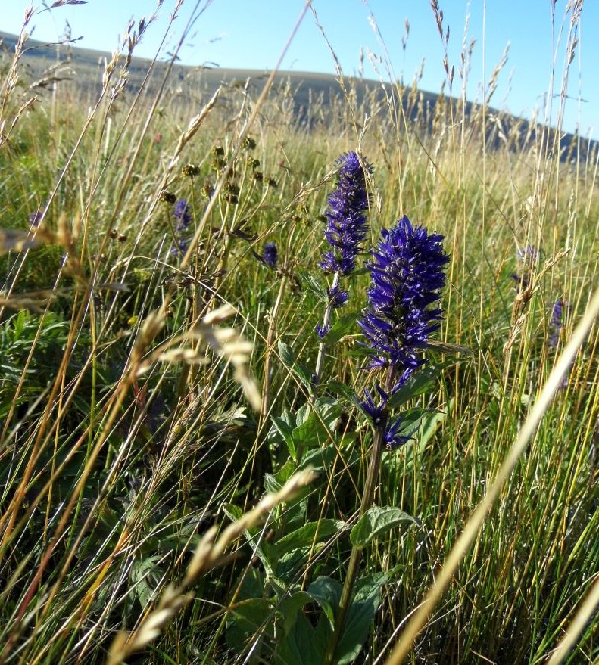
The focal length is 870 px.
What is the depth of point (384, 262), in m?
0.416
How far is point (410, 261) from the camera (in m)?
0.409
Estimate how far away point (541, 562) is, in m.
0.455
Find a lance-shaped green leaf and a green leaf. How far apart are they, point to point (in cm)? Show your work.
Lance-shaped green leaf: pixel (377, 523), depth ≈ 37.9 cm
Green leaf: pixel (254, 540), depth ≈ 44.1 cm
Difference across the image ≈ 6.1 cm
Depth difference = 44.1 - 37.9 = 6.2 cm
Total distance = √(difference across the image² + depth difference²) = √(6.1² + 6.2²) = 8.7 cm
